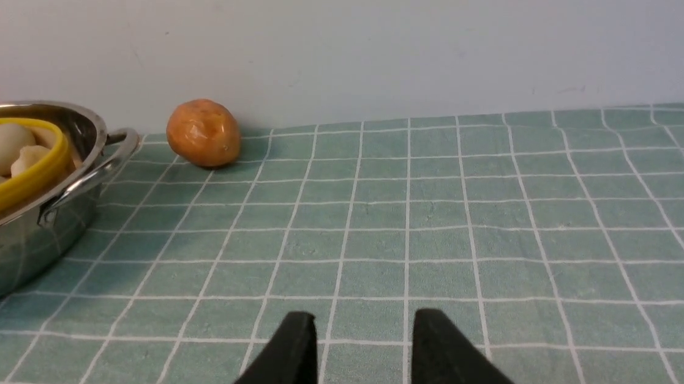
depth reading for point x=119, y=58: 584 millimetres
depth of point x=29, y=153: 471 millimetres
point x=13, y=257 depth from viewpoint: 392 millimetres
